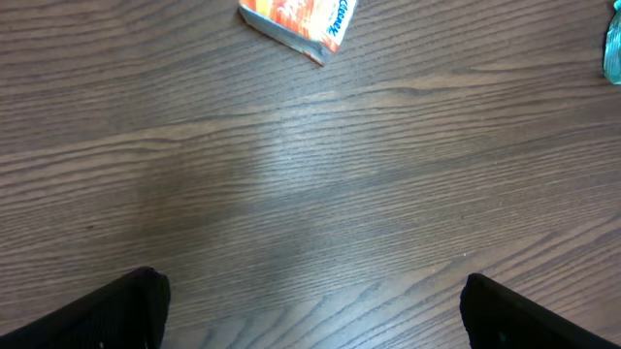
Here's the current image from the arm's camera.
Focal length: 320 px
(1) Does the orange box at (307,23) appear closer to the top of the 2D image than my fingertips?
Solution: yes
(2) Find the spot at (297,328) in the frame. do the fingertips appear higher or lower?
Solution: higher
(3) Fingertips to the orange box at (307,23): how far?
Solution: 7.2 in
